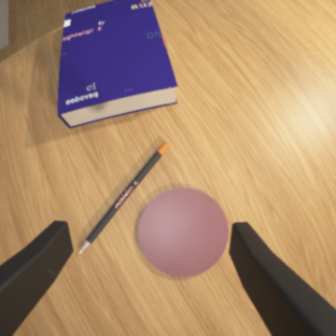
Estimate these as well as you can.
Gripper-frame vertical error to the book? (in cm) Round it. Up 12 cm
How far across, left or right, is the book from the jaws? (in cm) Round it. Left 5 cm
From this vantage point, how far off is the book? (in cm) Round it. Around 23 cm
